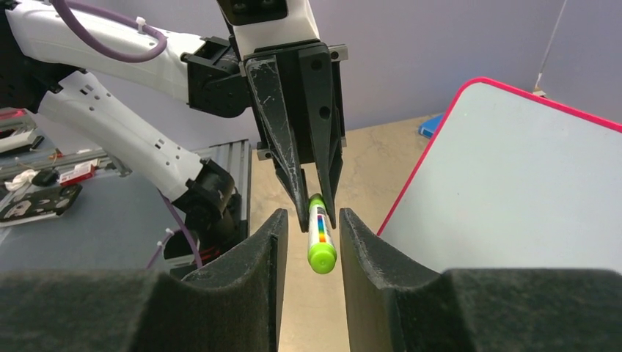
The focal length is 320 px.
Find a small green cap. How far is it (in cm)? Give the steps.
Position in the image: (323, 253)
Edges: (322, 243), (322, 273)
Size in pixels = 273 - 243 = 30 px
True size: about 1.1 cm
Depth = focal length * true size / size in pixels = 320 * 1.1 / 30 = 11.7 cm
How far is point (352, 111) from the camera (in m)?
0.768
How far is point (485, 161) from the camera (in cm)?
34.1
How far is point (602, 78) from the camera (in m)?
0.620
